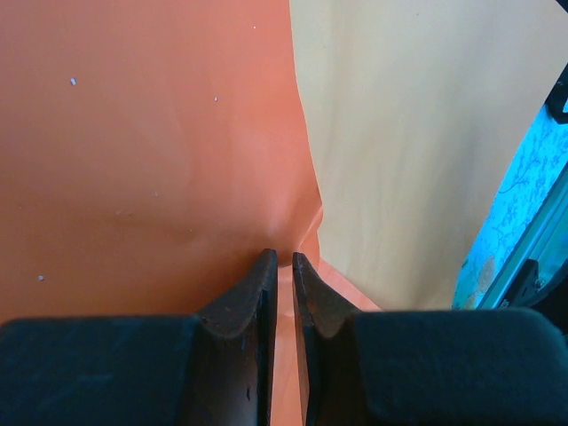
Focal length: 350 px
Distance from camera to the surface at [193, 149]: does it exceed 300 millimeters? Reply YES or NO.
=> NO
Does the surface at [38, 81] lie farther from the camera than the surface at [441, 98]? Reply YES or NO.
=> NO
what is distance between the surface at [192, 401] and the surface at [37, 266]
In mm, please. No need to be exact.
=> 89 millimeters
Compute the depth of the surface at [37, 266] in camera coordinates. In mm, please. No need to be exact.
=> 97 millimeters
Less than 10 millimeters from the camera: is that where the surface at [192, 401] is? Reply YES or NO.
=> NO
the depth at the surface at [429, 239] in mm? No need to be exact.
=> 243 millimeters
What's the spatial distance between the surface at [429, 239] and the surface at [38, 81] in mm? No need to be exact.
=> 234 millimeters
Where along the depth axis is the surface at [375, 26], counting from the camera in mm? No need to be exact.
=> 168 millimeters
